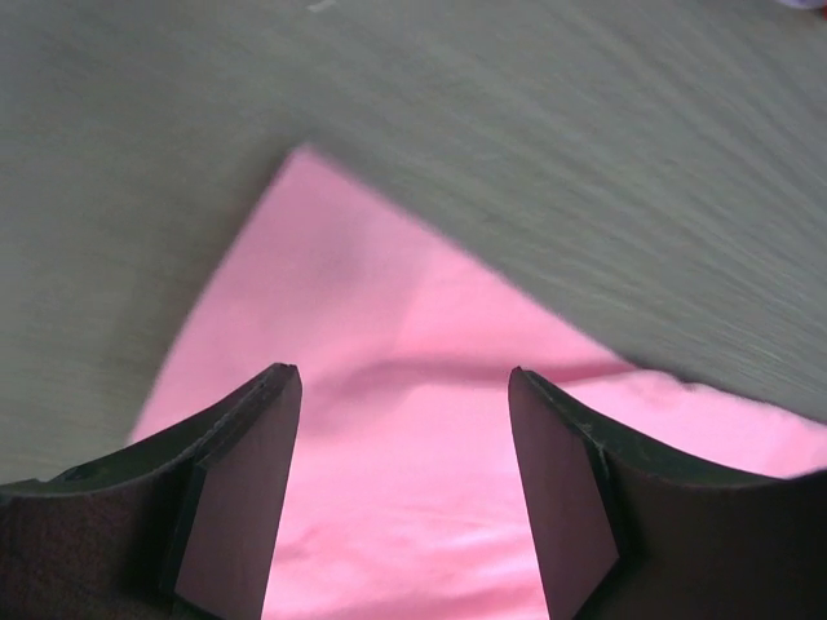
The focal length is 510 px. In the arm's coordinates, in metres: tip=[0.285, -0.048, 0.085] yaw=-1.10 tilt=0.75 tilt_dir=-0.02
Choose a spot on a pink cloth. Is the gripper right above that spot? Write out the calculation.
Pink cloth: pixel (403, 335)
Going straight down, the gripper lands at: (332, 317)
Gap right in the image ≈ 0.033 m
Gap up in the image ≈ -0.012 m
Image right, in the arm's axes = (cos(yaw), sin(yaw)) = (cos(-1.10), sin(-1.10)) = (0.454, -0.891)
Image up, in the arm's axes = (-sin(yaw), cos(yaw)) = (0.891, 0.454)
Move = gap right · image right + gap up · image up = 0.033 · (0.454, -0.891) + (-0.012) · (0.891, 0.454) = (0.004, -0.035) m
Target = tip + move = (0.285, -0.048) + (0.004, -0.035) = (0.289, -0.083) m
Length of the move = √(0.004² + (-0.035)²) = 0.035 m
Lined up (within 0.02 m)? 0.035 ≥ 0.02, so no
